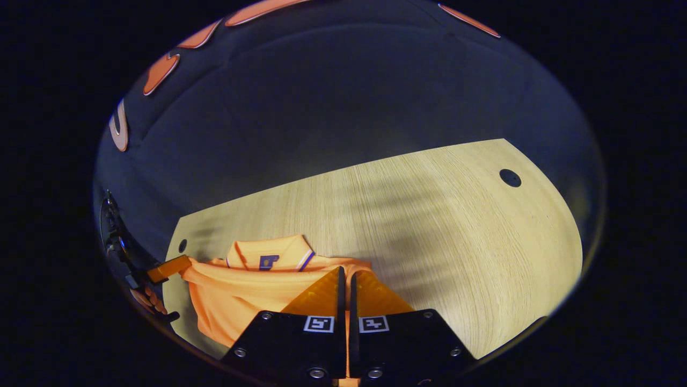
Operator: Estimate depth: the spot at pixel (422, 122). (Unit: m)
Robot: Roughly 0.259 m
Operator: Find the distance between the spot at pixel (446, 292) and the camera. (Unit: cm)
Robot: Roughly 14.5 cm
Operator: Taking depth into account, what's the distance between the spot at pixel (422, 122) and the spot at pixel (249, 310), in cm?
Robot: Roughly 44.5 cm
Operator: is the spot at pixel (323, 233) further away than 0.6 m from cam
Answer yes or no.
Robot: No
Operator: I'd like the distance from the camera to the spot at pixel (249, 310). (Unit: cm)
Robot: Roughly 17.0 cm
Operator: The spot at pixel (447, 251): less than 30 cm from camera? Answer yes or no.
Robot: Yes
